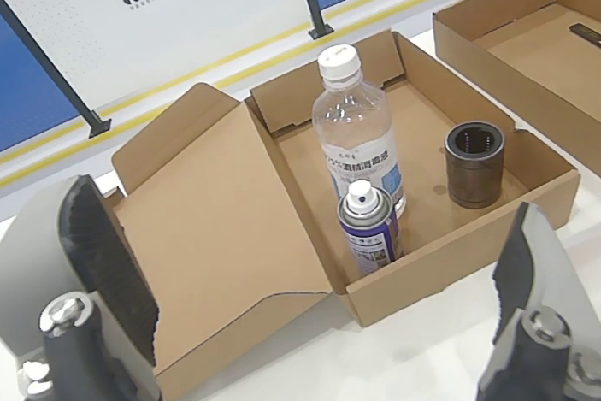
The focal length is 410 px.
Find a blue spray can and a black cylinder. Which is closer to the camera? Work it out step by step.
Blue spray can: pixel (368, 227), depth ≈ 30.4 cm
Black cylinder: pixel (474, 163), depth ≈ 35.2 cm
Depths: 30.4 < 35.2
Closer to the camera: blue spray can
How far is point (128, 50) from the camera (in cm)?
229.8
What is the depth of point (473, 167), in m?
0.355
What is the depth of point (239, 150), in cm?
46.4
